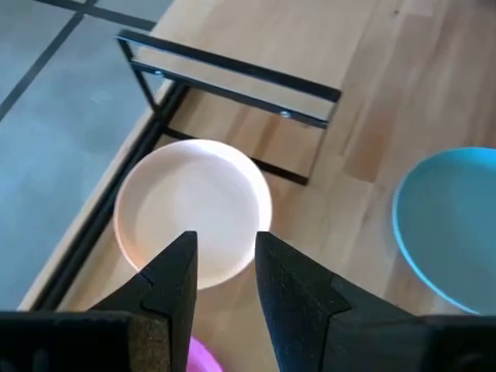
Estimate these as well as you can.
**How far forward of the tool tip is the off-white plate at (193,189), along the tool axis?**
It's 0.305 metres.

**lateral offset of the off-white plate at (193,189) from the gripper fingers?**
0.019 metres to the left.

